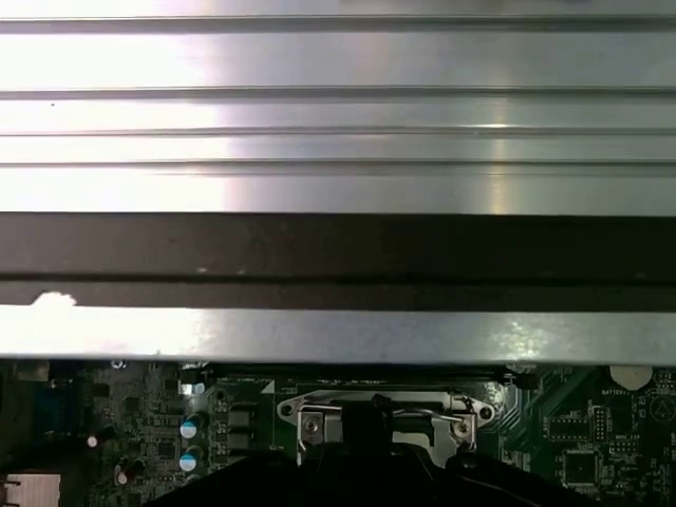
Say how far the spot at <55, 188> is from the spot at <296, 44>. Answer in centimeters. 14.9 centimeters
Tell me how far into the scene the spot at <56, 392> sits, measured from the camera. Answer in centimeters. 19.8 centimeters
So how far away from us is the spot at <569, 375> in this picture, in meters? 0.200 meters
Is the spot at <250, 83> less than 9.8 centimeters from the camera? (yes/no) No
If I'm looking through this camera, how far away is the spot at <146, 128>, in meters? 0.221 meters
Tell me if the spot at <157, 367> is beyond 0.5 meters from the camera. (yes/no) No
